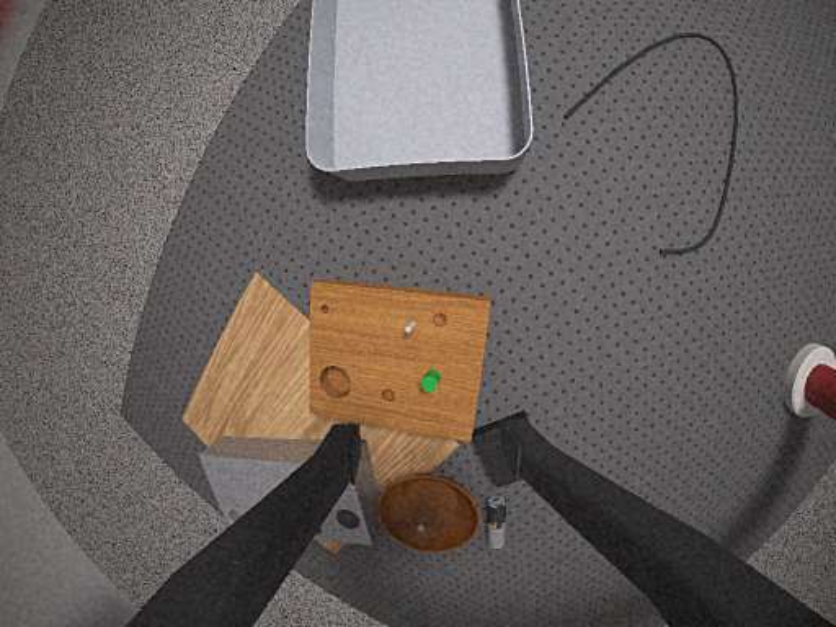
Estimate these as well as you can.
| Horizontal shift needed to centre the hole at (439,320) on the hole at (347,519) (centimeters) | 24.1 |
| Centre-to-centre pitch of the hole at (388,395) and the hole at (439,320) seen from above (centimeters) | 8.9 |
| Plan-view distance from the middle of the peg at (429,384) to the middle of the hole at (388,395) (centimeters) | 4.7 |
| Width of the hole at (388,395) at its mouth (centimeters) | 1.4 |
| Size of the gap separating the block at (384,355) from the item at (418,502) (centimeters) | 4.6 |
